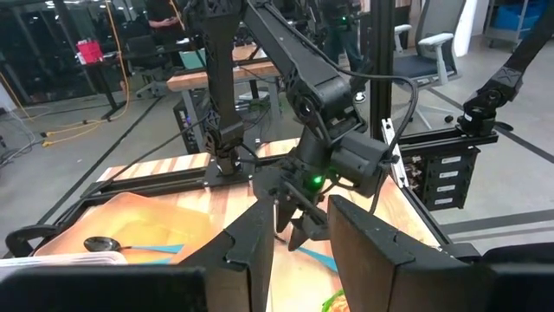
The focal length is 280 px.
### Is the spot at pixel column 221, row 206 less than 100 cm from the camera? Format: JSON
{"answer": true}

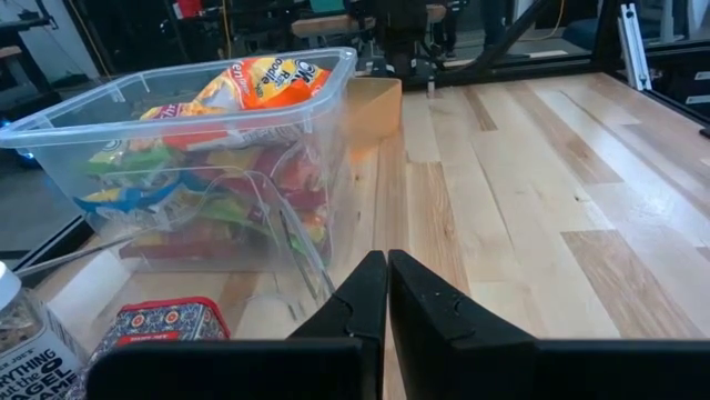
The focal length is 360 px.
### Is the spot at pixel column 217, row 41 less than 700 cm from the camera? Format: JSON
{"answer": true}

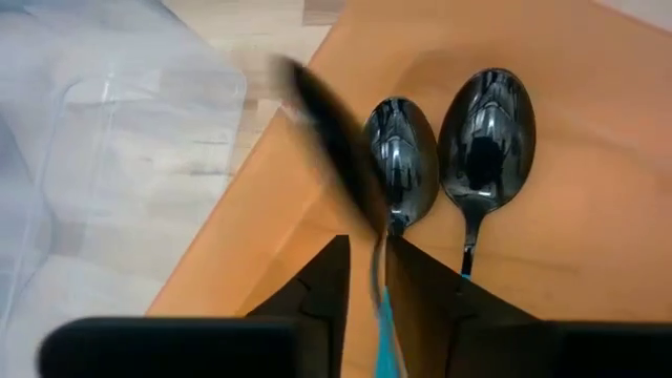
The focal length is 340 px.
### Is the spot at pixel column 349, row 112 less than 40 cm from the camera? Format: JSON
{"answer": true}

